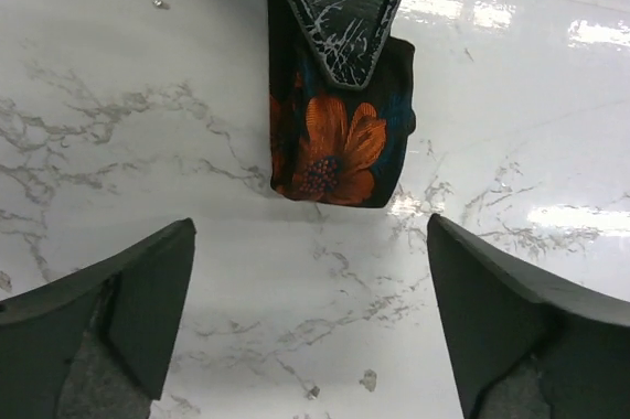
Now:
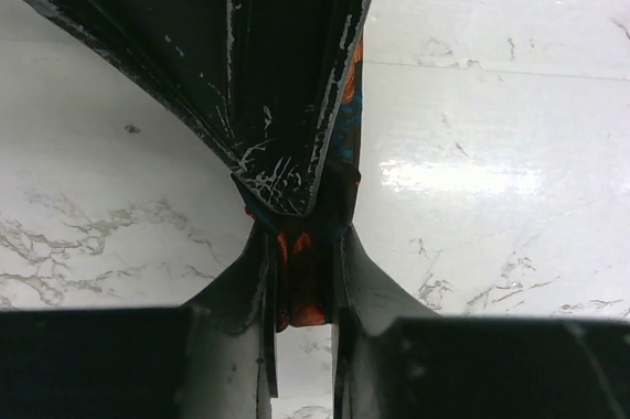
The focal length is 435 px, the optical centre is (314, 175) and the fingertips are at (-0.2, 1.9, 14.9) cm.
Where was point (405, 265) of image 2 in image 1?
[415, 165]
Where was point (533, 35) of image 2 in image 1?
out of view
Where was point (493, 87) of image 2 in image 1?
[498, 0]
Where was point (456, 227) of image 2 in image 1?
[460, 130]
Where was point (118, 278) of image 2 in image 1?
[123, 172]
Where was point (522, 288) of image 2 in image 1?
[511, 192]
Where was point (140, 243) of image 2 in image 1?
[153, 132]
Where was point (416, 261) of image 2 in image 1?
[424, 162]
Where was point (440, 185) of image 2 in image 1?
[450, 88]
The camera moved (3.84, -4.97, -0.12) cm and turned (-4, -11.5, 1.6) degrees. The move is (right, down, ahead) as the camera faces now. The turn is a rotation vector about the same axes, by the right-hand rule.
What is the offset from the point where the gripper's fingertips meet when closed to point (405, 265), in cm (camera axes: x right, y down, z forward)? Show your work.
In image 1: (415, 165)
Lens distortion: small
Without the rotation = (415, 165) rotated by (4, 11.5, -1.6) degrees = (513, 128)
Parallax in y = 128 − 265 = -137 px
Pixels from centre = 128 − 175 = -47 px
Depth = (focal length × move down − pixels from centre × move ahead) / parallax = (435 × (-4.97) − (-47) × (-0.12)) / (-137) = (-2161.95 − 5.64) / (-137) = -2167.59 / (-137) = 15.8 cm
Right of the camera = (x − centre x) × depth / focal length = (405 − 314) × 15.8 / 435 = 3.3 cm
Down from the camera = (y − centre y) × depth / focal length = (265 − 175) × 15.8 / 435 = 3.3 cm
Offset = (right, down, depth) − fingertips = (3.3, 3.3, 15.8) − (-0.2, 1.9, 14.9) = (3.5, 1.4, 0.9) cm
Is that point where the fingertips would close? maybe
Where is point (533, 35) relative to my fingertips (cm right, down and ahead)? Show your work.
In image 1: out of view, so can't triangulate
Estimated depth ≈ 13.5 cm
Right of the camera = (x − centre x) × depth / focal length = (533 − 314) × 13.5 / 435 = 6.8 cm
Down from the camera = (y − centre y) × depth / focal length = (35 − 175) × 13.5 / 435 = -4.3 cm
Offset = (right, down, depth) − fingertips = (6.8, -4.3, 13.5) − (-0.2, 1.9, 14.9) = (7.0, -6.2, -1.4) cm
Is that point where the fingertips would close? no
